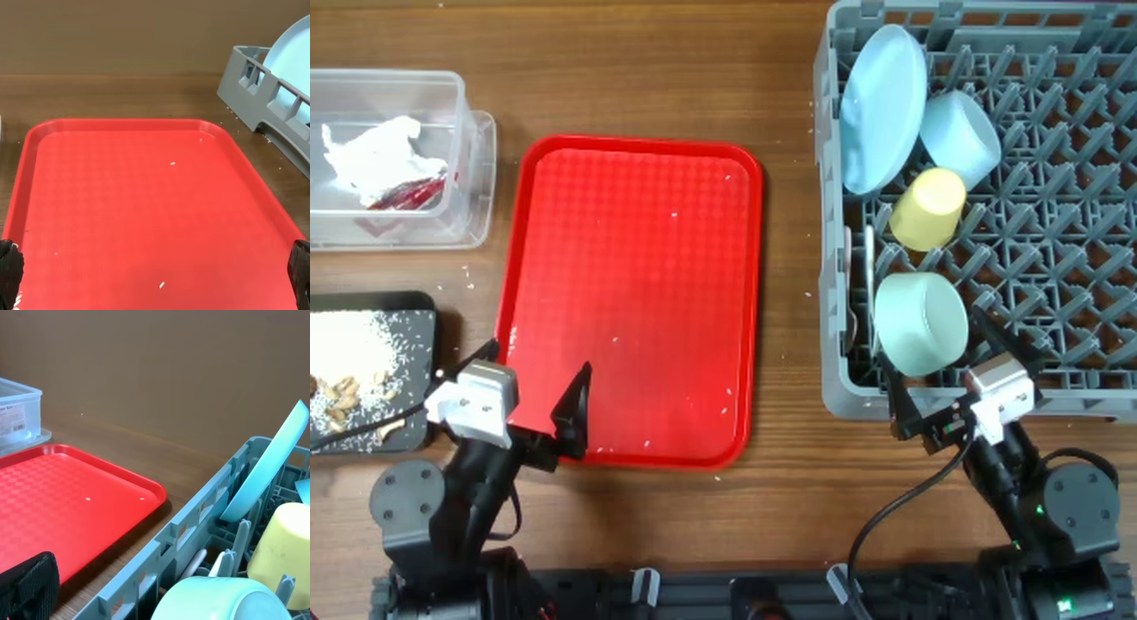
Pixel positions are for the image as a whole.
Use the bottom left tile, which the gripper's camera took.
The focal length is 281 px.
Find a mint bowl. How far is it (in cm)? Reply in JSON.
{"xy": [219, 598], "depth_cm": 16.2}
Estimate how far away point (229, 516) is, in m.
0.321
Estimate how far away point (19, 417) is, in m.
0.547
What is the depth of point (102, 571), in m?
0.320
